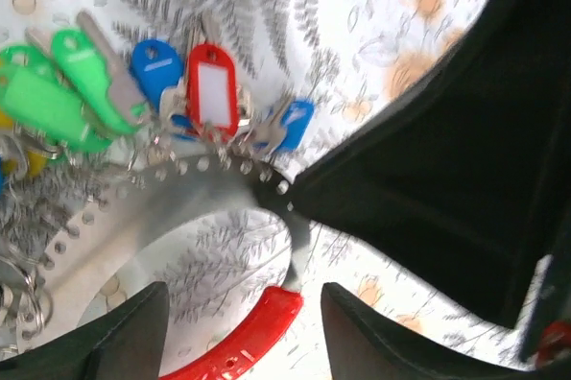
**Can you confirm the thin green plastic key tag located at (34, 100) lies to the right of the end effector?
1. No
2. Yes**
1

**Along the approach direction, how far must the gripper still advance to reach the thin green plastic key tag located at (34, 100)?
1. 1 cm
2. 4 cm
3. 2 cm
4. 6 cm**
4

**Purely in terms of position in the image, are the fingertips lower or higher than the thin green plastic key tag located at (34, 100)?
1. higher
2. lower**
2

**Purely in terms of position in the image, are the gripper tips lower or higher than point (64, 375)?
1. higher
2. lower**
1

